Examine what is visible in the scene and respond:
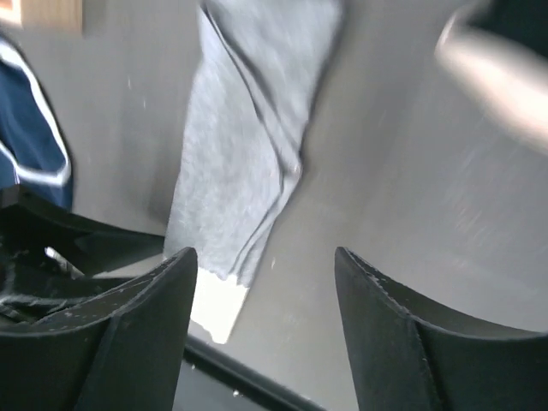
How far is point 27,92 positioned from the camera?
12.19 inches

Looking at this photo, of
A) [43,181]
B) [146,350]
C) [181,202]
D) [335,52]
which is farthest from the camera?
[43,181]

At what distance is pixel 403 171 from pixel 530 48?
0.086 meters

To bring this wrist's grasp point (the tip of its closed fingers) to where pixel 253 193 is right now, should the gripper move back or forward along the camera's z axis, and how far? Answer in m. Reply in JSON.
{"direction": "forward", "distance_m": 0.109}

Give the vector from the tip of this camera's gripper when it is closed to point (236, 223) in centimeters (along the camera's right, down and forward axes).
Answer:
(-2.6, -0.8, 12.4)

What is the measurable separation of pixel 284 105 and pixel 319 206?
74 millimetres

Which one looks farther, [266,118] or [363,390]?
[266,118]

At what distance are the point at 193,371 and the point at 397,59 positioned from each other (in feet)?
1.123

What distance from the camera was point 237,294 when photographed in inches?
11.71

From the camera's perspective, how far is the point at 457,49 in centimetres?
17.9

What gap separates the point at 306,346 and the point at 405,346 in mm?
230

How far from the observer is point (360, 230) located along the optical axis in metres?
0.234

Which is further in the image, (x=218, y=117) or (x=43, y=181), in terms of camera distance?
(x=43, y=181)

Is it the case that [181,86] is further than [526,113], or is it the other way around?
[181,86]

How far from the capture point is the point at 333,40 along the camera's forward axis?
0.664 feet

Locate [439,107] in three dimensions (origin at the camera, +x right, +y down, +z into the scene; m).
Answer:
(0.096, -0.058, 0.192)

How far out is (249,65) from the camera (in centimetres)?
22.7

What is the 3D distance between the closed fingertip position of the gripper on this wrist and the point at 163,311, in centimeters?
5.8

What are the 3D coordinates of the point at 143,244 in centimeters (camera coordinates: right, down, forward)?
(-10.9, 3.0, 27.9)

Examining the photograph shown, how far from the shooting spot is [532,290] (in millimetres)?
203

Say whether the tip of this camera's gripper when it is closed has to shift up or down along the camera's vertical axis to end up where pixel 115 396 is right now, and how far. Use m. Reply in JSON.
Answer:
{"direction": "down", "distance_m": 0.020}

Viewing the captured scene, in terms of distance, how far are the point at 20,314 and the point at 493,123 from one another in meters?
0.290

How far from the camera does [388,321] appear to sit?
0.083 metres

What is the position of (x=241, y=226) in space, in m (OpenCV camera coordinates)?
(-0.026, 0.015, 0.272)

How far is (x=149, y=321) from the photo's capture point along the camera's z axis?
0.089 meters

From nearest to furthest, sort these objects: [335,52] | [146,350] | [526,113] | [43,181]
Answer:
[146,350]
[526,113]
[335,52]
[43,181]

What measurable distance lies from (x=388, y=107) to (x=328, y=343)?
0.189 m
